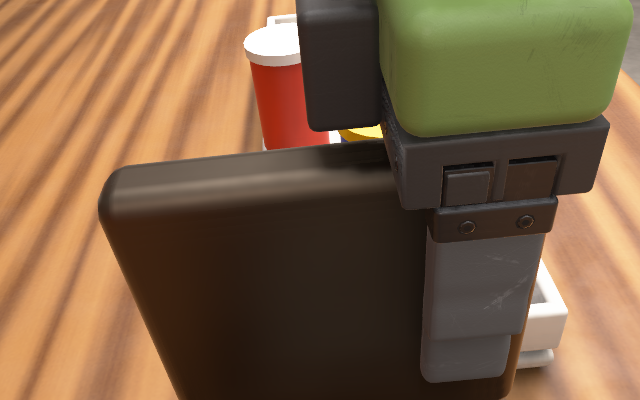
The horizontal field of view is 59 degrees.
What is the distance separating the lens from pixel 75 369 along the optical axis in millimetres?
392

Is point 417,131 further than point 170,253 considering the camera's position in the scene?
No

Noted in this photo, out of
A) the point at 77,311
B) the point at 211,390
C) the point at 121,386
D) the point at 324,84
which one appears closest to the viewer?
the point at 324,84

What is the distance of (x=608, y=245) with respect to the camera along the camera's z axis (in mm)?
438

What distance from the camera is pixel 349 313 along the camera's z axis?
0.645 ft

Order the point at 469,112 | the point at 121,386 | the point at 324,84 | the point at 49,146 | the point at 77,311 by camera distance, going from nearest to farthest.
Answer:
the point at 469,112 → the point at 324,84 → the point at 121,386 → the point at 77,311 → the point at 49,146

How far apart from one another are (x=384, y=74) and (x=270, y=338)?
0.106m

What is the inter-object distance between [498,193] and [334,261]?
0.060 meters

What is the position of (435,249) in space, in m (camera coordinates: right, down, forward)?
(0.031, 0.013, 0.154)

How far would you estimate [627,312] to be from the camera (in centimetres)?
38.8

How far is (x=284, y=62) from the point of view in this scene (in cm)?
40.8

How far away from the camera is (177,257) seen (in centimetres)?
17.5

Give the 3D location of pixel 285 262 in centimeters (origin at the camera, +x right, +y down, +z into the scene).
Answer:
(-1.1, 2.0, 17.9)

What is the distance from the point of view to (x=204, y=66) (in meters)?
0.753

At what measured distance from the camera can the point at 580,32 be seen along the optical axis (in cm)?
11.5

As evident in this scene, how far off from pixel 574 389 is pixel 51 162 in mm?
533

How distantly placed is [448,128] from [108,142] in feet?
1.845

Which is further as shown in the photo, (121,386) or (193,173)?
(121,386)

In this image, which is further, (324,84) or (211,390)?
(211,390)

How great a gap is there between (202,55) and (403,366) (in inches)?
25.62

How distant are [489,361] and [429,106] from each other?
106 millimetres

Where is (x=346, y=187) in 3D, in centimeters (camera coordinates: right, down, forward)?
(0.8, -0.4, 16.4)

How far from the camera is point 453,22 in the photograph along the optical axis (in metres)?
0.114
